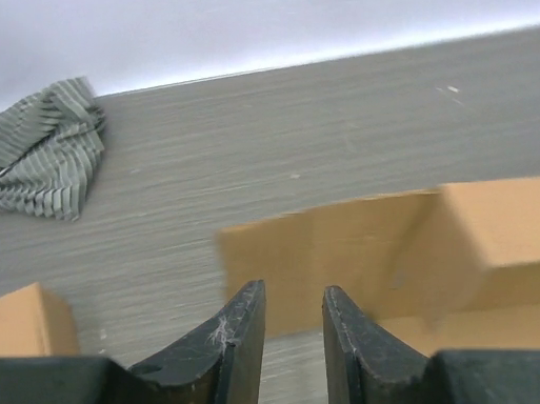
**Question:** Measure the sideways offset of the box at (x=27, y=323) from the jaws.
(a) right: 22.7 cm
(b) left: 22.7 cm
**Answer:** (b) left: 22.7 cm

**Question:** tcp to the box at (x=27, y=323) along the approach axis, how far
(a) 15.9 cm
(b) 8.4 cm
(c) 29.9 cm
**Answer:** (b) 8.4 cm

